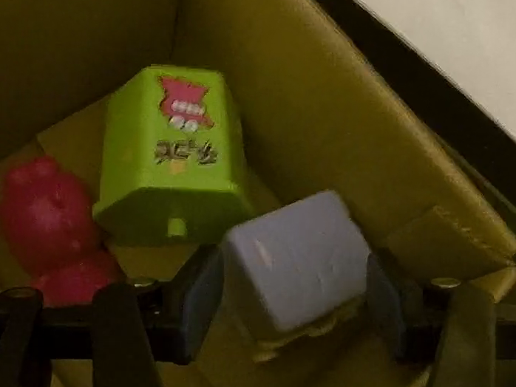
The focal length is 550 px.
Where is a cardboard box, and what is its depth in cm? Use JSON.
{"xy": [4, 77], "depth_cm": 18.1}
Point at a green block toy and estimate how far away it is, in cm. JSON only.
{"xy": [171, 170], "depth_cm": 17.9}
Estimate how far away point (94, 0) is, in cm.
18.5
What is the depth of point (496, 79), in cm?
31.7
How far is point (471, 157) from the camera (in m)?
0.287
